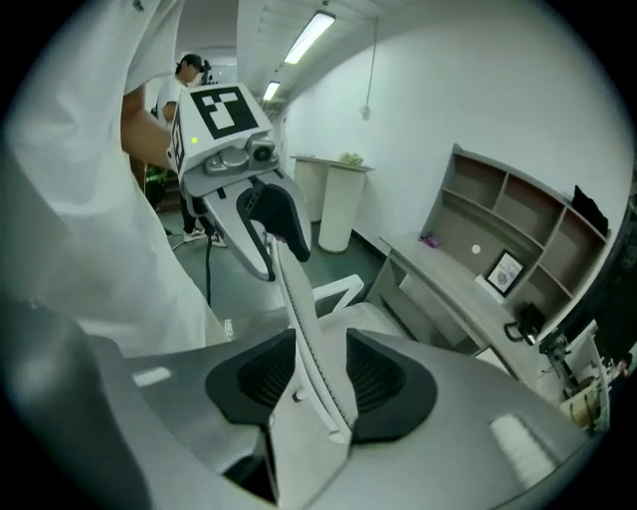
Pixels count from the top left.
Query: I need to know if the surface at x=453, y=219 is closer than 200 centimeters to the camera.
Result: yes
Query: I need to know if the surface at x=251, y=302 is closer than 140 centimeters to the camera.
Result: yes
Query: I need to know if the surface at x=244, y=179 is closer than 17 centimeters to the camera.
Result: yes
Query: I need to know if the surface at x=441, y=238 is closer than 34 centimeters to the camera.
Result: no
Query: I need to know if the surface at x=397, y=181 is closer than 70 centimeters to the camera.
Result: no
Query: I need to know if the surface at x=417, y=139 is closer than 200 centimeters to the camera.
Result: yes
